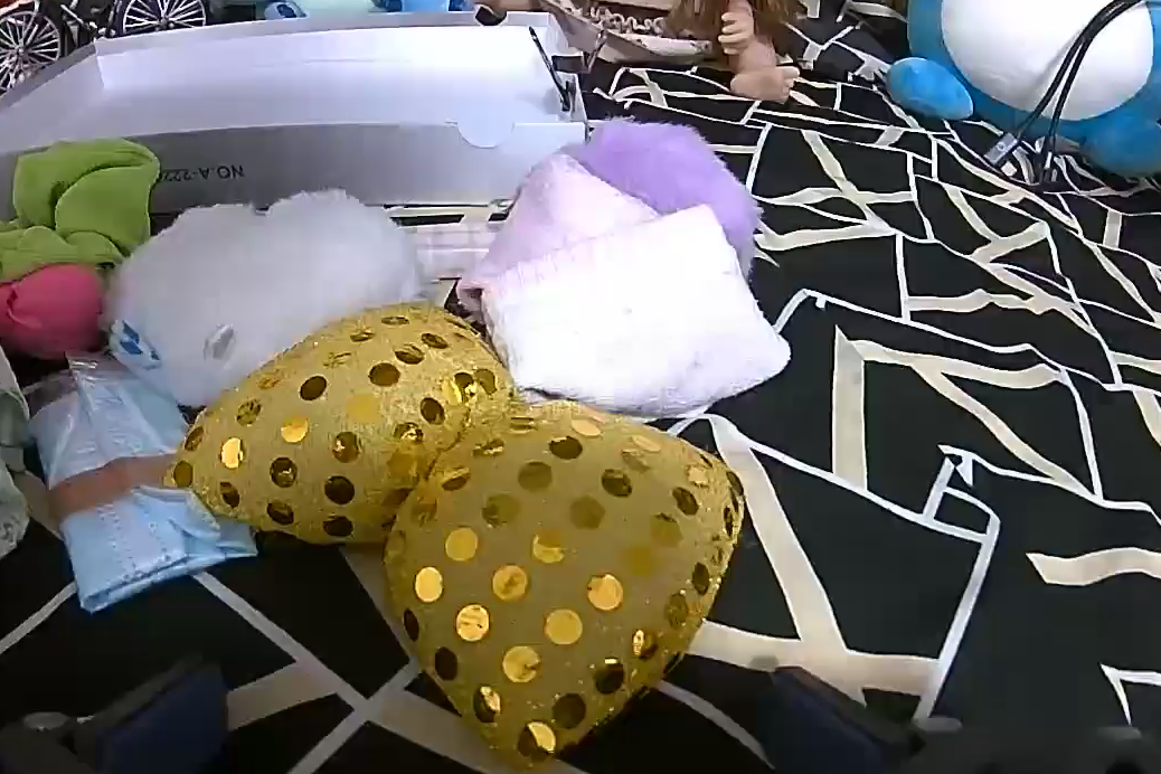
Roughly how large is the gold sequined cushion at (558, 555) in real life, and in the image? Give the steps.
True span ~ 5.7 cm
Edges: (454, 447), (668, 668)
Span in pixels = sqrt((668 - 454)**2 + (668 - 447)**2) = 308 px
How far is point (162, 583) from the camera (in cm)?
17.3
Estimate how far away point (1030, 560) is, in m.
0.182
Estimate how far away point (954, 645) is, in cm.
16.3
